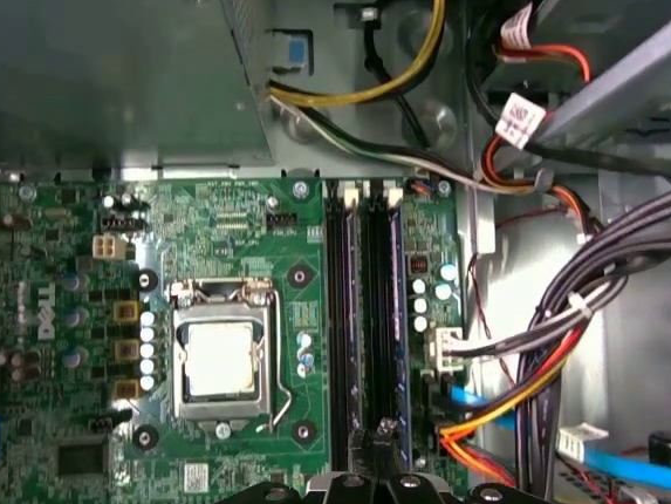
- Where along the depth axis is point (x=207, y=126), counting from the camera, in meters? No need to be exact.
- about 0.19 m
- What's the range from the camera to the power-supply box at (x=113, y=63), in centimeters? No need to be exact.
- about 14 cm
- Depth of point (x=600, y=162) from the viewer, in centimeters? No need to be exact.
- about 17 cm
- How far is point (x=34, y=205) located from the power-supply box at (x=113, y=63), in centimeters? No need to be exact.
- about 13 cm
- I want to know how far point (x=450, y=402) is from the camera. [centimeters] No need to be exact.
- about 19 cm
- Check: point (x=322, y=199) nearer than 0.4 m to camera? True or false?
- true
